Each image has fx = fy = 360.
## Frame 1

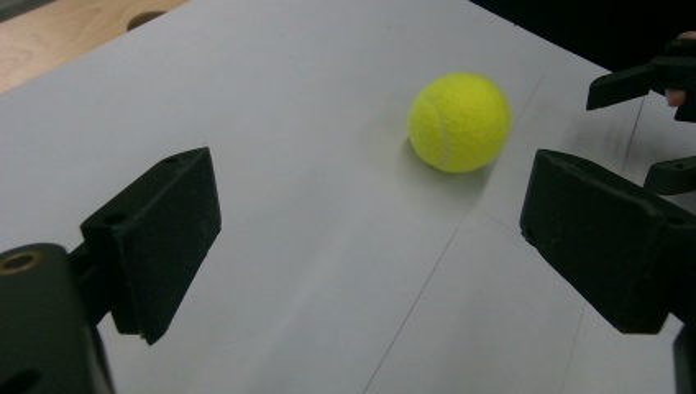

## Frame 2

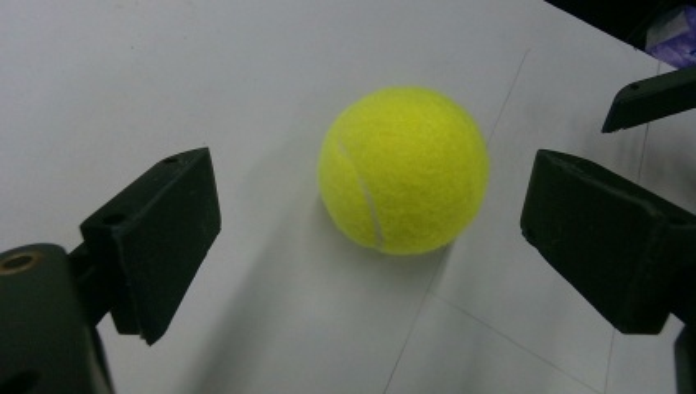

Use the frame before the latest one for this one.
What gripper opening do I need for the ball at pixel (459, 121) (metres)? 0.064
